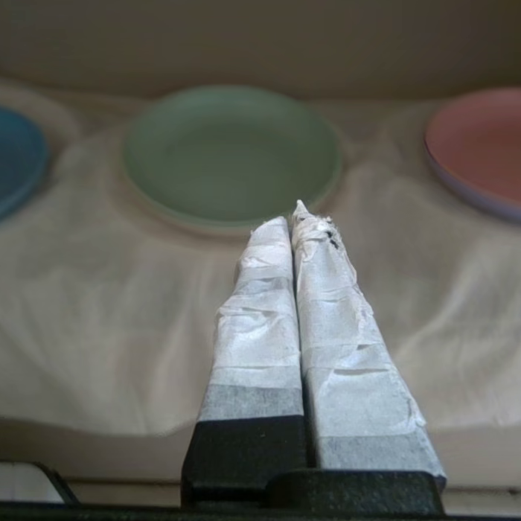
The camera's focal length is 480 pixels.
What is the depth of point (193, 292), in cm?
37.4
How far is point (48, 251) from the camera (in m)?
0.39
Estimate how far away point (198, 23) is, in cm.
54.8
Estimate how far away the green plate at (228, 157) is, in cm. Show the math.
Actual size ≈ 19.2 cm
Edges: (123, 157), (341, 157)
Apparent size = 341 - 123 = 218 px
Depth = focal length × actual size / apparent size = 480 × 19.2 / 218 = 42.3 cm
